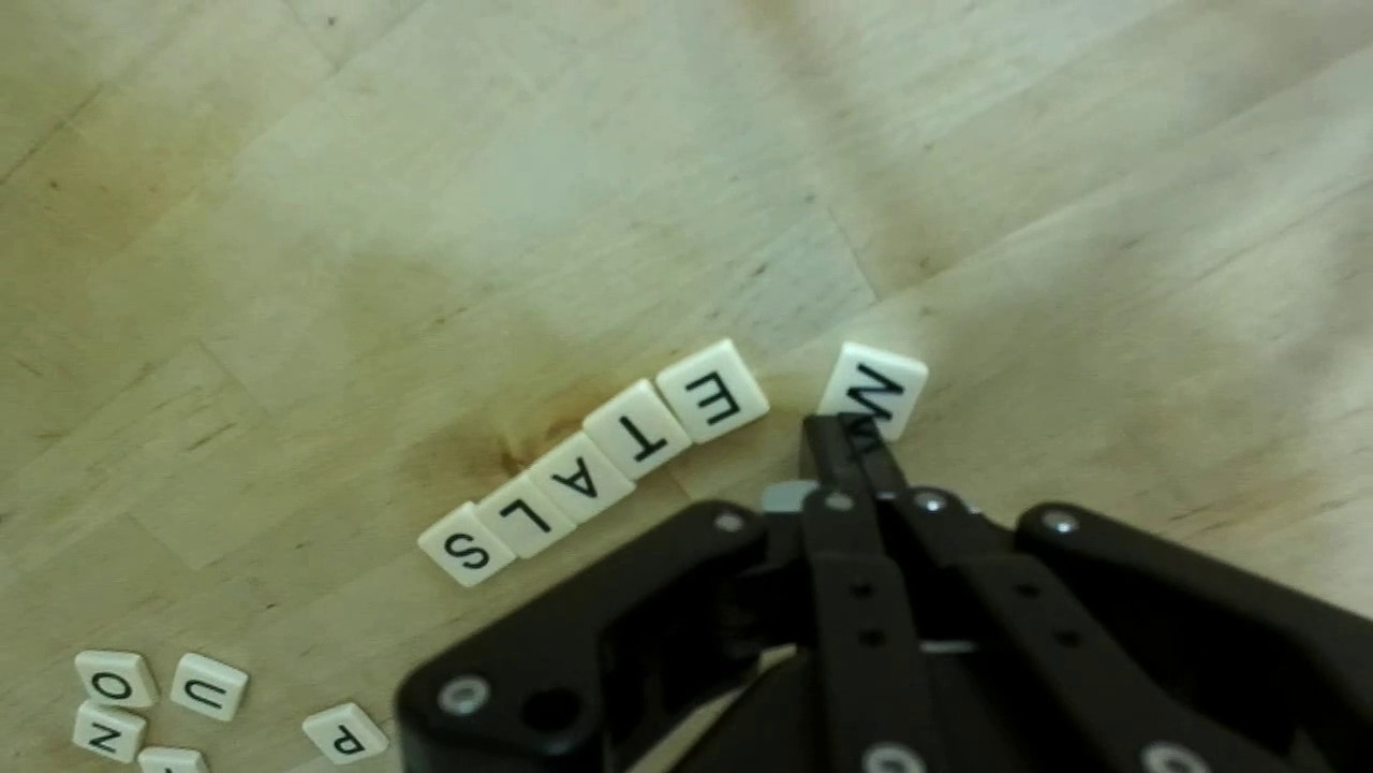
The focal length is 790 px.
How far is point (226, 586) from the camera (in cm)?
21.4
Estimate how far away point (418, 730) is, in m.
0.080
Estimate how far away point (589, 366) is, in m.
0.174
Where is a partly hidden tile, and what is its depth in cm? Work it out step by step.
Location: (459, 543)
Endpoints: (441, 518), (489, 577)
Size in the image = √((489 - 441)² + (577 - 518)²) = 76 px
Actual size ≈ 2.0 cm
Depth = focal length · actual size / size in the image = 790 · 2.0 / 76 = 20.8 cm
